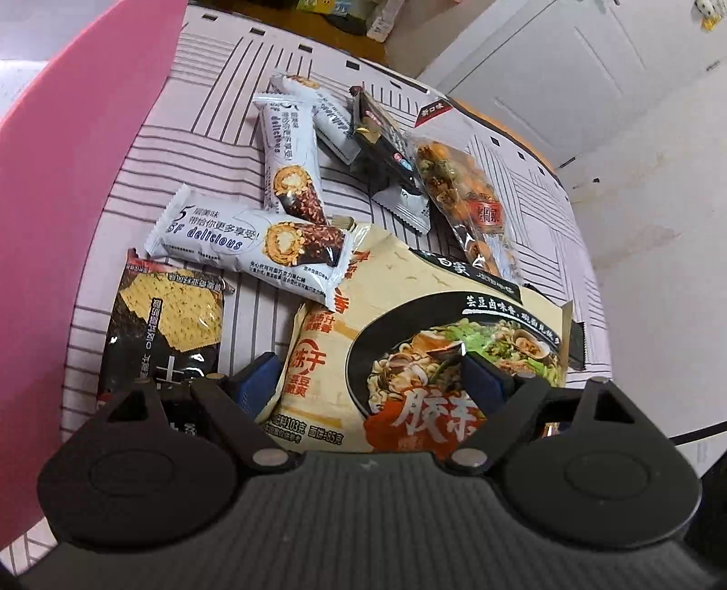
### Please verify whether the lens is less than 0.3 meters from point 409,335. Return JSON.
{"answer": true}

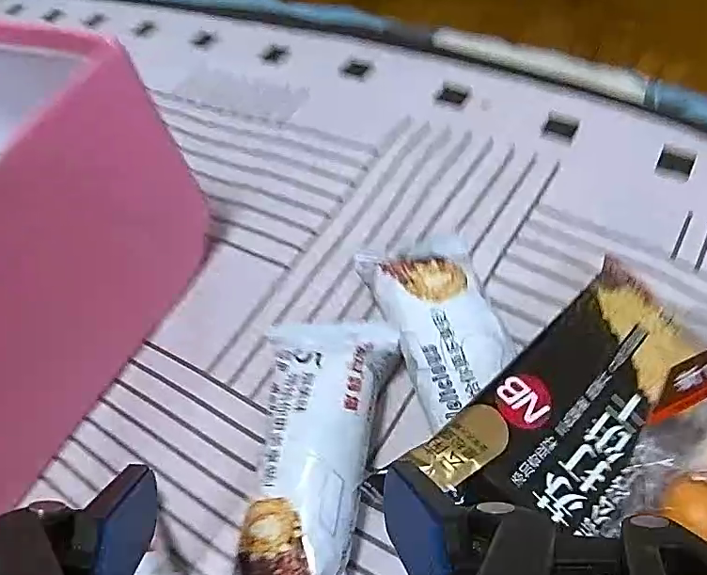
### Please verify whether the lens is less than 0.4 meters from point 212,410. Return JSON.
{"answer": true}

